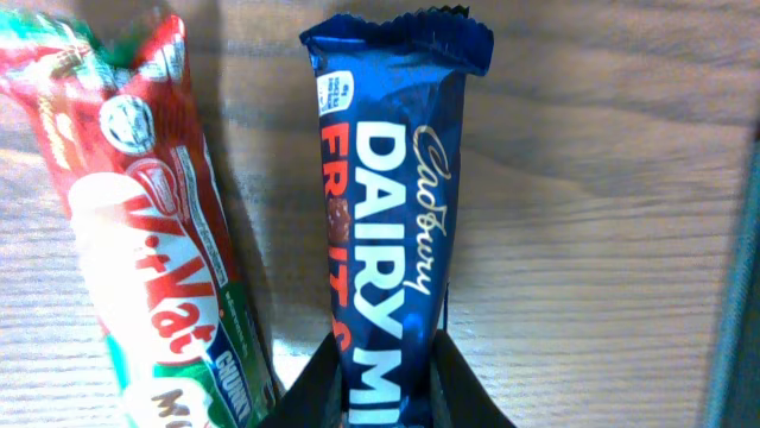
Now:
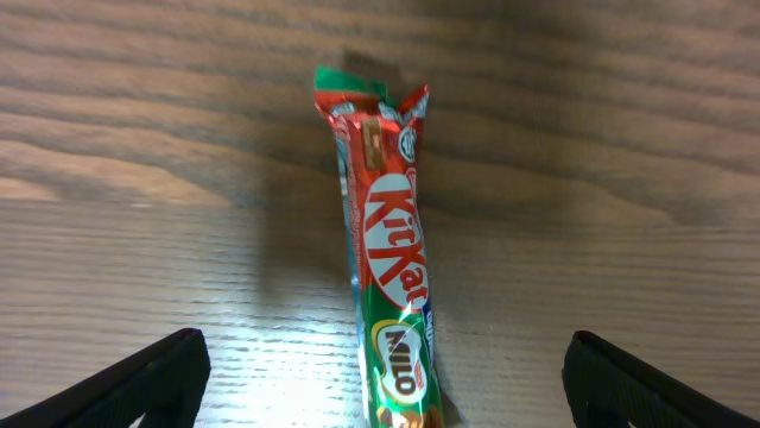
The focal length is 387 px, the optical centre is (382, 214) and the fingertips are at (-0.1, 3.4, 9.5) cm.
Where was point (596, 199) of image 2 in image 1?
[482, 172]
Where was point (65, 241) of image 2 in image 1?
out of view
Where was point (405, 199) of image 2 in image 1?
[135, 211]
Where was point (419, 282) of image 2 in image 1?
[192, 321]
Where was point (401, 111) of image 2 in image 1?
[131, 67]
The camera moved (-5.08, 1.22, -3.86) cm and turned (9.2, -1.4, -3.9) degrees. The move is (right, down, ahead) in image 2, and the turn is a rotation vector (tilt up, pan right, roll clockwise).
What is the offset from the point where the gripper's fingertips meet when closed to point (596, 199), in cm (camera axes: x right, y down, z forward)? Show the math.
Same point in image 1: (482, 172)
Lens distortion: small
With the camera's turn undone = (482, 172) rotated by (-9.2, 1.4, 3.9) degrees = (492, 241)
Disparity in x = 492 − 596 = -104 px
Pixels from centre = 492 − 382 = 110 px
Depth = (focal length × move right − pixels from centre × move ahead) ÷ disparity = (387 × (-5.08) − 110 × (-3.86)) ÷ (-104) = (-1965.96 − (-424.6)) ÷ (-104) = -1541.36 ÷ (-104) = 14.8 cm
Right of the camera = (x − centre x) × depth ÷ focal length = (596 − 382) × 14.8 ÷ 387 = 8.2 cm
Down from the camera = (y − centre y) × depth ÷ focal length = (199 − 214) × 14.8 ÷ 387 = -0.6 cm
Offset = (right, down, depth) − fingertips = (8.2, -0.6, 14.8) − (-0.1, 3.4, 9.5) = (8.3, -4.0, 5.3) cm
Is that point where the fingertips would close? no
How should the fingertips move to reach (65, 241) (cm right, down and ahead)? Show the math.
Same point in image 1: out of view, so can't triangulate
Depth ≈ 13.6 cm
Right of the camera ≈ -11.3 cm
Down from the camera ≈ 1.0 cm
Offset = (right, down, depth) − fingertips = (-11.3, 1.0, 13.6) − (-0.1, 3.4, 9.5) = (-11.2, -2.4, 4.1) cm
Is that point where the fingertips would close? no
